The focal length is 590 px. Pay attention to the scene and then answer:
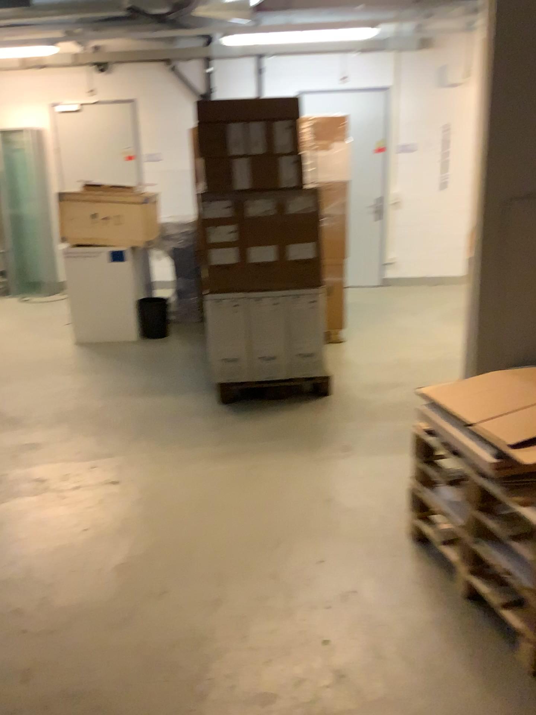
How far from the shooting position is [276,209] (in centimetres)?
372

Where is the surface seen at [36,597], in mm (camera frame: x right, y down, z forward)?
(-877, 943, 2260)

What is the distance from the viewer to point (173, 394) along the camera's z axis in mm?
4211

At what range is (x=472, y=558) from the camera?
7.07 ft

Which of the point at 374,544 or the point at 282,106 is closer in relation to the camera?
the point at 374,544

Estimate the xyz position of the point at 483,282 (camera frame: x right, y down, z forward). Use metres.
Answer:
(1.10, -0.34, 3.01)

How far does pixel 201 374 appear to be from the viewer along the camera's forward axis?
15.0ft

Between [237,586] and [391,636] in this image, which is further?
[237,586]

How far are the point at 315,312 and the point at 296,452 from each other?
3.38 feet

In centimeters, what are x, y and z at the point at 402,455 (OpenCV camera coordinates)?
(74, 58, 324)

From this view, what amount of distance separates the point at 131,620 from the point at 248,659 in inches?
18.3

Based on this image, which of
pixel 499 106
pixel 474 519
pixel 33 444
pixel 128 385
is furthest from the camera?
pixel 128 385

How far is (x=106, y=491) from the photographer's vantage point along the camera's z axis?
2965mm

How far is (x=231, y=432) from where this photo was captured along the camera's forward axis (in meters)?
3.56

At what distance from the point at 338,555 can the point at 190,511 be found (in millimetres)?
747

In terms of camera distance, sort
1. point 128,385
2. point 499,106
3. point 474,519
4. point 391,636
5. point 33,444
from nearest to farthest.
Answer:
point 391,636 → point 474,519 → point 499,106 → point 33,444 → point 128,385

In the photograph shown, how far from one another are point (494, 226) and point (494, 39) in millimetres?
859

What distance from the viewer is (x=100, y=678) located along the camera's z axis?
1.88 meters

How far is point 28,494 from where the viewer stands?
2980 millimetres

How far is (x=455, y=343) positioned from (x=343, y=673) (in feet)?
11.3

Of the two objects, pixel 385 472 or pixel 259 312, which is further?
pixel 259 312

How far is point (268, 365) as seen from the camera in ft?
13.0

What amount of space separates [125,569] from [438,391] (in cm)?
144
